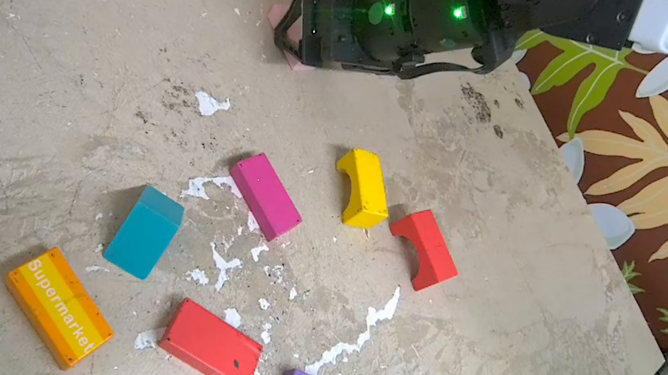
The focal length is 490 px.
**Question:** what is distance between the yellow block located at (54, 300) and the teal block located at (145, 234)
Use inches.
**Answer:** Looks like 2.4in.

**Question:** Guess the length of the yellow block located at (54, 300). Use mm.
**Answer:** Roughly 57mm.

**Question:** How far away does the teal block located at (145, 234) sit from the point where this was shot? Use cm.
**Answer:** Its depth is about 30.2cm.

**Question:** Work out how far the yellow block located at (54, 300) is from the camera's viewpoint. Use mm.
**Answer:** Roughly 263mm.

